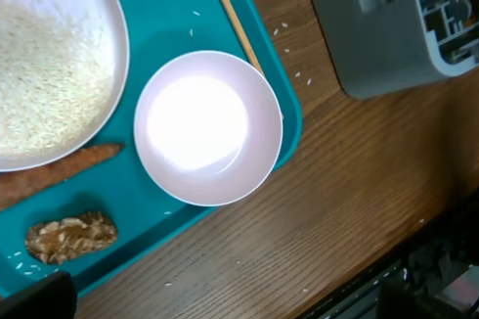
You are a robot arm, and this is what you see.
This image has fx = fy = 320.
Suppose you drive the end effector forward by 39 cm. Would you still come up short of the rice seen at (13, 68)?
Options: No | Yes
No
how much do i slide the jaws over and up or down so they're lined up on the rice seen at (13, 68)
Options: 15.9 cm right / 4.2 cm down | 15.9 cm right / 4.2 cm up | 15.9 cm left / 4.2 cm up | 15.9 cm left / 4.2 cm down
15.9 cm left / 4.2 cm up
Please say if the bowl seen at (208, 126) is on the left or right of the tool.
Options: right | left
left
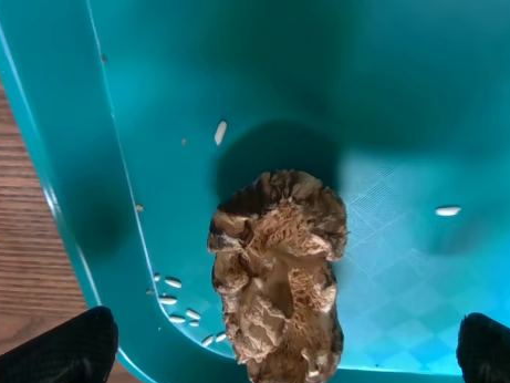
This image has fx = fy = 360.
Suppose you drive the end effector forward by 4 cm. Would you still come up short of the teal tray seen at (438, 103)?
Options: Yes | No
No
how much do i slide the jaws over and up or down so they're lined up on the teal tray
Options: 3.8 cm right / 5.5 cm up | 3.8 cm left / 5.5 cm down | 3.8 cm left / 5.5 cm up | 3.8 cm right / 5.5 cm down
3.8 cm right / 5.5 cm up
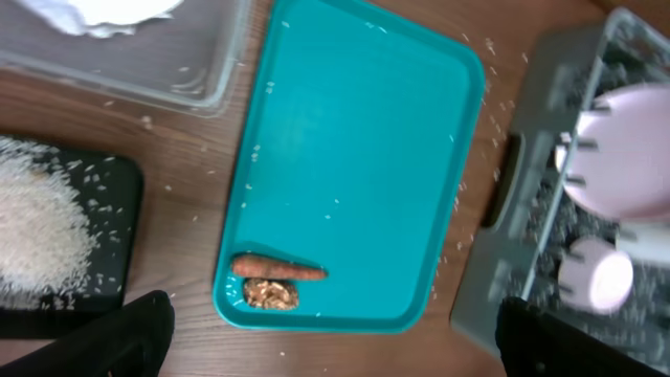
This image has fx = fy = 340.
Suppose you drive the end effector forward by 22 cm. Would you still come up short of the teal tray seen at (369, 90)?
Options: Yes | No
Yes
how much do i slide the jaws over and up or down so they're lined up on the white napkin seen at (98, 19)
Options: 20.2 cm left / 7.6 cm up | 20.2 cm right / 7.6 cm up | 20.2 cm left / 7.6 cm down | 20.2 cm right / 7.6 cm down
20.2 cm left / 7.6 cm up
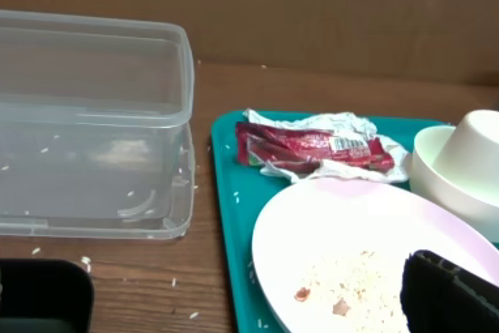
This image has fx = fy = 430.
Suppose you drive the end effector forward by 14 cm. Would you still come up short of the plate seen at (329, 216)?
Options: No | Yes
Yes
how much do i slide the jaws over and up or down so they're lined up on the rice seen at (348, 299)
Options: 9.6 cm right / 15.7 cm up | 9.6 cm left / 15.7 cm down | 9.6 cm right / 15.7 cm down | 9.6 cm left / 15.7 cm up
9.6 cm right / 15.7 cm down
